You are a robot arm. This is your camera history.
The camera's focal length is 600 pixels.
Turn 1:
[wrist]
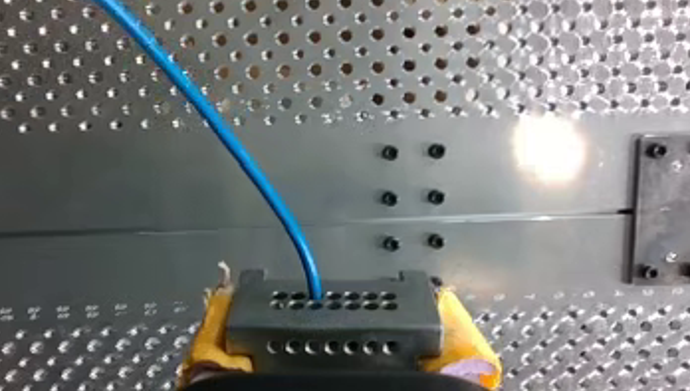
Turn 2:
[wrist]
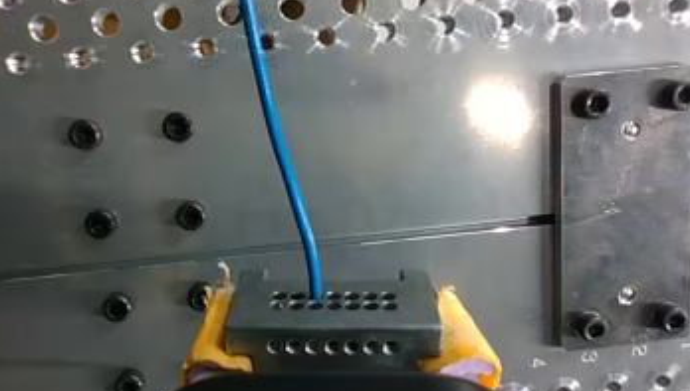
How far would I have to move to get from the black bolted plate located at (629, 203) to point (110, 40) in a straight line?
Approximately 18.6 centimetres.

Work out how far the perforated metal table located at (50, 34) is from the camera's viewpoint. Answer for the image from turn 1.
Approximately 38.0 centimetres.

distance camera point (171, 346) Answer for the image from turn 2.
Approximately 21.4 centimetres.

